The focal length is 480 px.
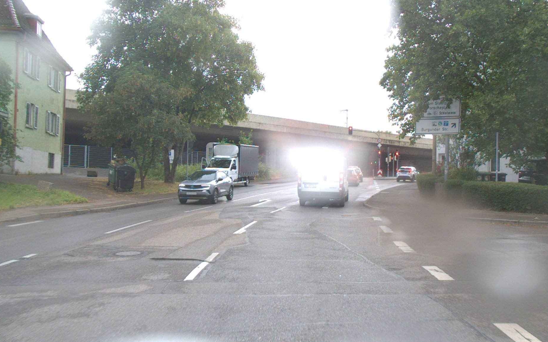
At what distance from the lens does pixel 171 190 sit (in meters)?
30.0

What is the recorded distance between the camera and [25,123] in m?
27.6

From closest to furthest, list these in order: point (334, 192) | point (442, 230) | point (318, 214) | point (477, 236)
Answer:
point (477, 236), point (442, 230), point (318, 214), point (334, 192)

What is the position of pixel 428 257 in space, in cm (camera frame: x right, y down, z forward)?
(286, 153, 887)

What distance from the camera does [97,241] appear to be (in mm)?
10783

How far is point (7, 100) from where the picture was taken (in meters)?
19.7

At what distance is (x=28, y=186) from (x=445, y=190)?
1819 centimetres

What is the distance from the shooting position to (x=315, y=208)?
67.2ft

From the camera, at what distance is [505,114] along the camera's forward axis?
18004 millimetres

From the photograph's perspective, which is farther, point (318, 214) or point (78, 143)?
point (78, 143)

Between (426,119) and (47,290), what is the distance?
18.9 meters

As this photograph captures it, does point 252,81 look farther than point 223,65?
Yes

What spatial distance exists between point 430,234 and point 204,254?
603 cm

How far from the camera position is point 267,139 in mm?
65399

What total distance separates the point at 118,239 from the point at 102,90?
18.1 m

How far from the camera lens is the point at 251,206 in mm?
21062

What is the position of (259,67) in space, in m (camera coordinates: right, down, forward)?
(-1.10, -7.28, 35.26)

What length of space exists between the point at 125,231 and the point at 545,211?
14.0 metres

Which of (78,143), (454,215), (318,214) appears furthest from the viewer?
(78,143)

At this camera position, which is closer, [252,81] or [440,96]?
[440,96]

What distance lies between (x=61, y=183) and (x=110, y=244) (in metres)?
18.2

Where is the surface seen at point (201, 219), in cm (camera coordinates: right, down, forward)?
(-232, 149, 1541)

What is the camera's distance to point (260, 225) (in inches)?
546
